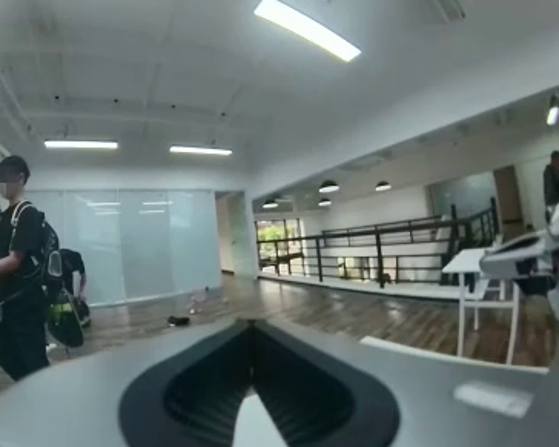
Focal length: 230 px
When you look at this photo, can you tell me which of the two, the point at (x=258, y=115) or the point at (x=373, y=123), is positioned farther away from the camera that took it? point at (x=258, y=115)
For the point at (x=214, y=157) and the point at (x=347, y=91), how much farther from the camera is the first, in meters? Round it. 1.6
Tell me the distance from the viewpoint to the point at (x=208, y=212). Report lengths in meters. Round it. 4.6
